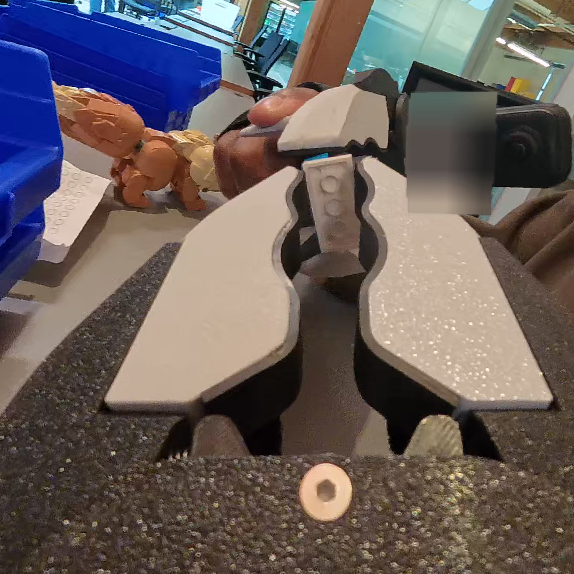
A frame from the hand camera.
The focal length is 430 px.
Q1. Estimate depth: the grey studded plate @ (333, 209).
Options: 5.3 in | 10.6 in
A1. 5.3 in

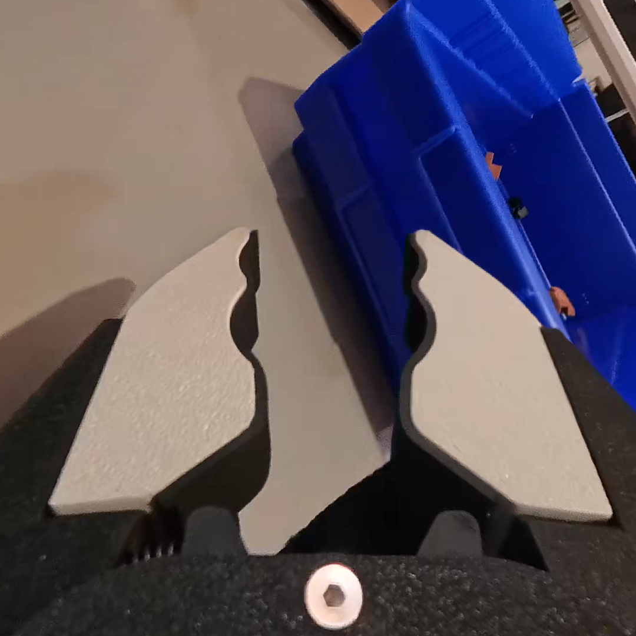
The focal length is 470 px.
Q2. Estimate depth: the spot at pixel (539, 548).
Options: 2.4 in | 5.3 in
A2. 2.4 in

